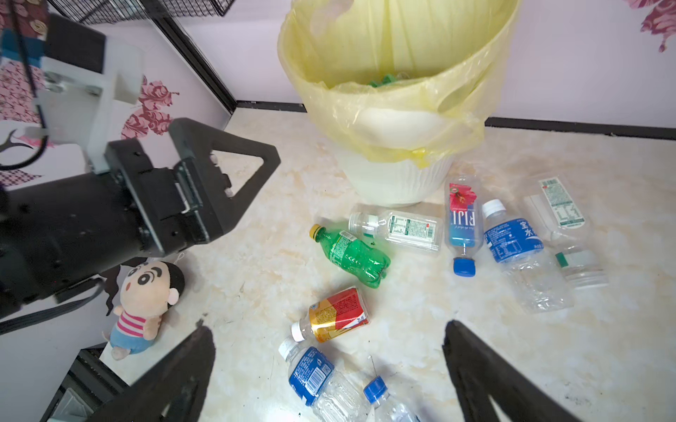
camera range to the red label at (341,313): 38 cm
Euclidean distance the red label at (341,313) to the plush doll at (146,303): 40 cm
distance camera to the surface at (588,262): 33 cm
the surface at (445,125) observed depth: 26 cm
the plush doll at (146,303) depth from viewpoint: 47 cm
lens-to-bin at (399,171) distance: 35 cm
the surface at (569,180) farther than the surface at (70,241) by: 29 cm
